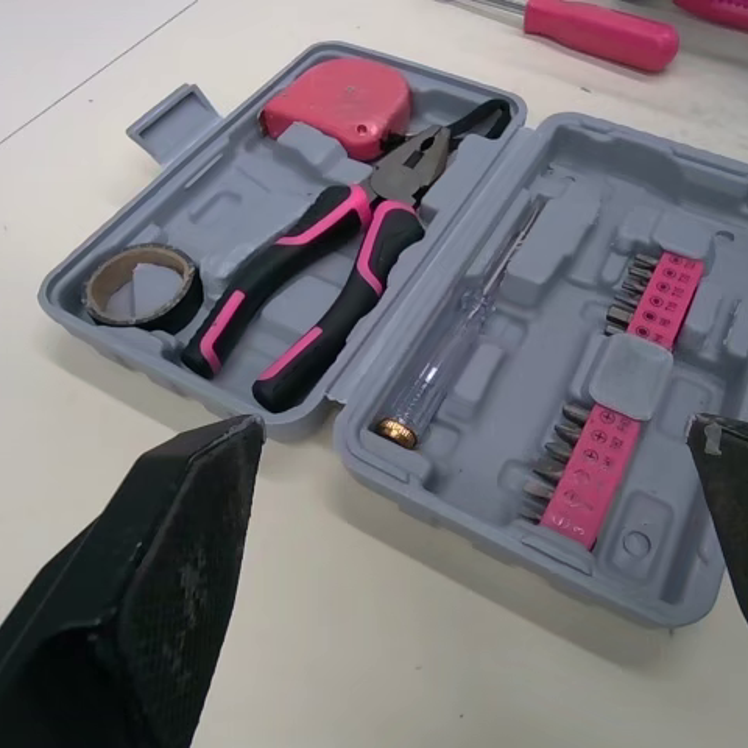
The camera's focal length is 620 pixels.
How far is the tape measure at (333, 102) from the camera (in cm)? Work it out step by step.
Real size ~ 6.2 cm
Edges: (284, 89), (407, 122)
Size in pixels = sqrt((407 - 284)**2 + (122 - 89)**2) = 127 px
Distance = focal length * real size / size in pixels = 620 * 6.2 / 127 = 30.3 cm
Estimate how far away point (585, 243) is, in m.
0.246
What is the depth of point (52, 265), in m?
0.260
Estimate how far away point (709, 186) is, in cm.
26.0
